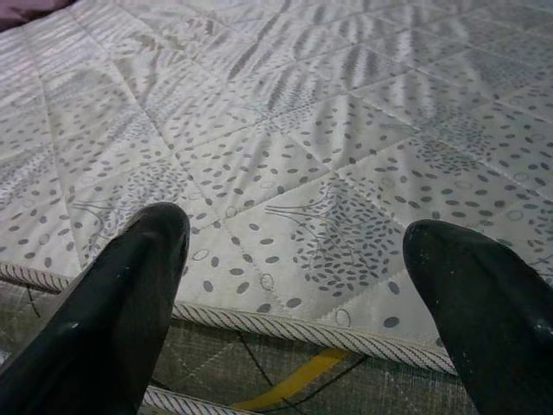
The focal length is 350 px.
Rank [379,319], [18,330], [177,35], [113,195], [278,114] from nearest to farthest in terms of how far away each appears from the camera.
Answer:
[379,319]
[18,330]
[113,195]
[278,114]
[177,35]

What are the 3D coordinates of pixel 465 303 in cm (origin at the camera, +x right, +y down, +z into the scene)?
(4.0, 2.1, 7.4)

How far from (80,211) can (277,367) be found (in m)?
0.195

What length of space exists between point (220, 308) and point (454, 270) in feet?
0.501

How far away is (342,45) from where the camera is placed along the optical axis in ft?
1.534

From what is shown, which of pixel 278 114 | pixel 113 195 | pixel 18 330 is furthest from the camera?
pixel 278 114

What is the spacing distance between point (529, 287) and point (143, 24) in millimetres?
710

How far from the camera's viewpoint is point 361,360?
181 millimetres

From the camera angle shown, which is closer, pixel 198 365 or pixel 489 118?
pixel 198 365

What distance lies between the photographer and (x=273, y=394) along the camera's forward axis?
0.649 ft

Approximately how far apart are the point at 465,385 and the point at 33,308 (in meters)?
0.254

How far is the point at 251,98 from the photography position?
0.383 m

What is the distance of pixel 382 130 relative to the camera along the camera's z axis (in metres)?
0.317

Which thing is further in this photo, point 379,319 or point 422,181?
point 422,181

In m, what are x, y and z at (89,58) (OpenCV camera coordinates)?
(-0.283, -0.223, 0.525)

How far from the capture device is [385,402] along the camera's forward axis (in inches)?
7.18

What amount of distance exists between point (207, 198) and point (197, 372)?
0.402ft

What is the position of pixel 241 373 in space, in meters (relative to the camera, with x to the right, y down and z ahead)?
(-0.021, 0.095, 0.199)

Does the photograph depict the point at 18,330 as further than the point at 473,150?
No

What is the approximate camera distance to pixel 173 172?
29.9 centimetres

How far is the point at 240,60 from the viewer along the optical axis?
461mm

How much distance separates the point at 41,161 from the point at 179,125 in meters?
0.134

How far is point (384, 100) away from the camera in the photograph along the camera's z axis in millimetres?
354
